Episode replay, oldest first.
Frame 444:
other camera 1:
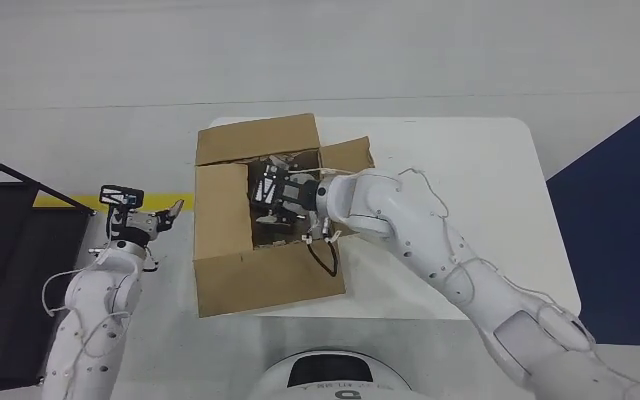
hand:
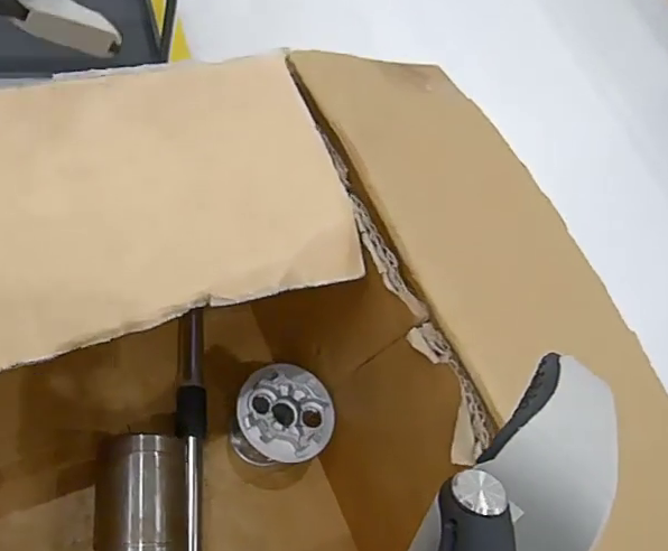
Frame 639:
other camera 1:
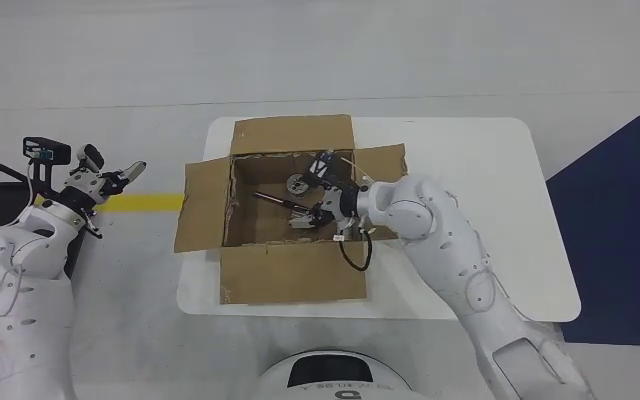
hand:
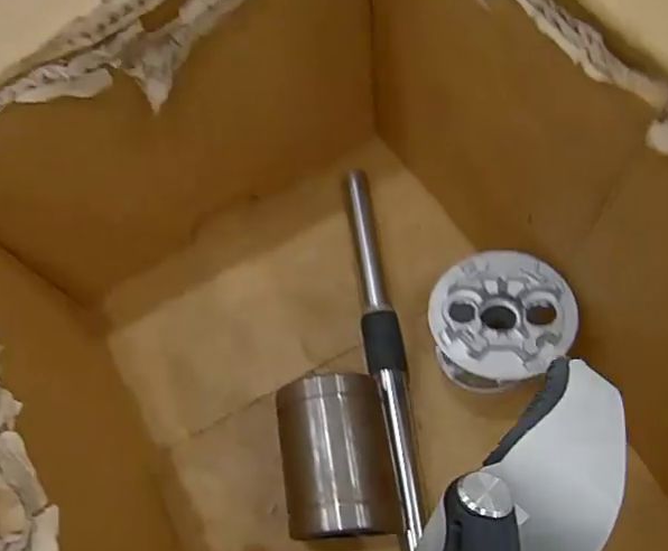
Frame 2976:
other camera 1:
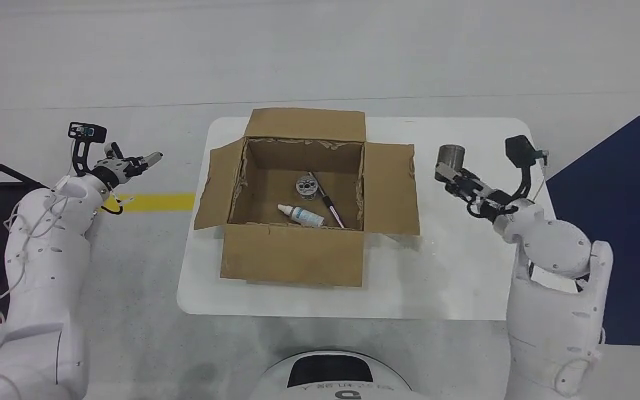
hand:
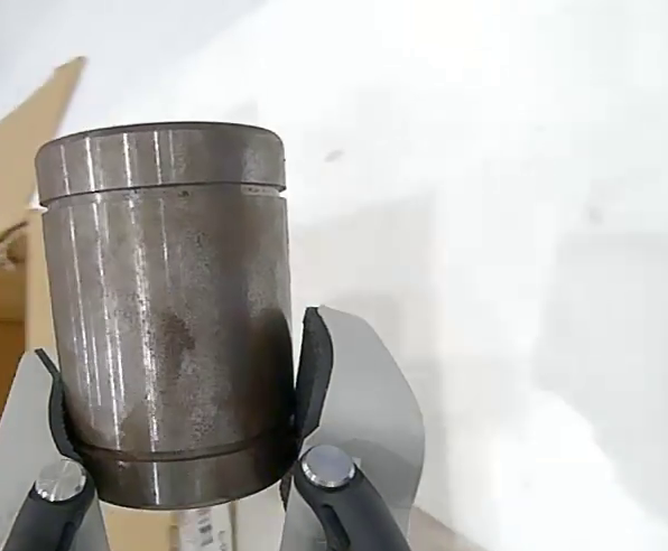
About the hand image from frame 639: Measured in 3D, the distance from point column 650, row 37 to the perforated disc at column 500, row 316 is 12.3 cm.
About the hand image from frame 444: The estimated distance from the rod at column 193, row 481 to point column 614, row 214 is 174.3 cm.
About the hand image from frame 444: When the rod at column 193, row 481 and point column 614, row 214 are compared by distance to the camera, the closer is the rod at column 193, row 481.
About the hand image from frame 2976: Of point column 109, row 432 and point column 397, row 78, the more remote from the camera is point column 397, row 78.
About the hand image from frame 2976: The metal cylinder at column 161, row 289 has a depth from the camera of 9.4 cm.
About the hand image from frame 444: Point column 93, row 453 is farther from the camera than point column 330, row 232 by 4.8 cm.
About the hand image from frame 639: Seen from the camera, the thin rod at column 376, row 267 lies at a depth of 31.3 cm.
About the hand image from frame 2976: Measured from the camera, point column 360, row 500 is 8.2 cm away.
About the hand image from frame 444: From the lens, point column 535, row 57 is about 203.2 cm away.
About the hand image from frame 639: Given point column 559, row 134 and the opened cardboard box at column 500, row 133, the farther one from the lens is the opened cardboard box at column 500, row 133.
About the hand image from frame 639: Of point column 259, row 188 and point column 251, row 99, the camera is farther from point column 259, row 188.
